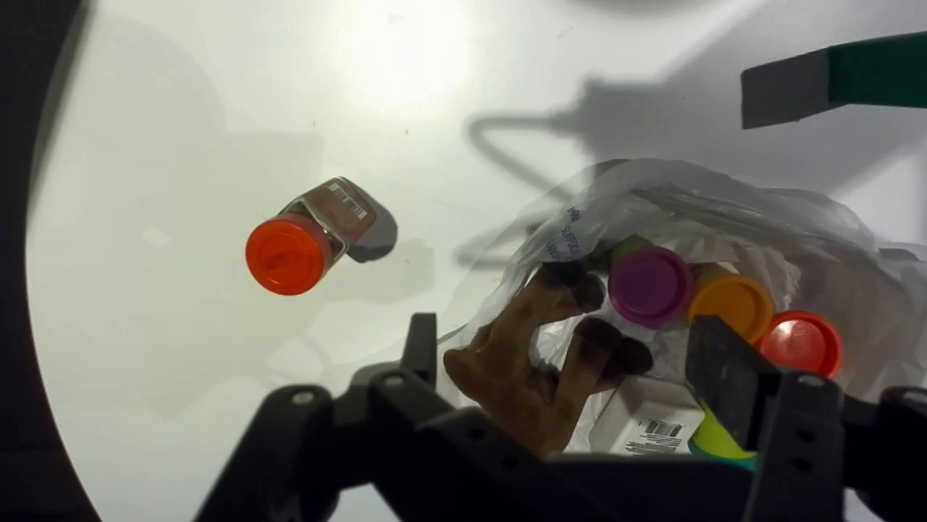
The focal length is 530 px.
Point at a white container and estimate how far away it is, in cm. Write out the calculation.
Pixel: (644, 406)
Edges: (599, 415), (703, 415)
Size in the image = 703 − 599 = 104 px
Real size ≈ 7.3 cm
Distance = focal length × real size ÷ size in the image = 530 × 7.3 ÷ 104 = 37.2 cm
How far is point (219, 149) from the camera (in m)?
0.39
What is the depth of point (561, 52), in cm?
34.3
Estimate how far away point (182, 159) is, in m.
0.39
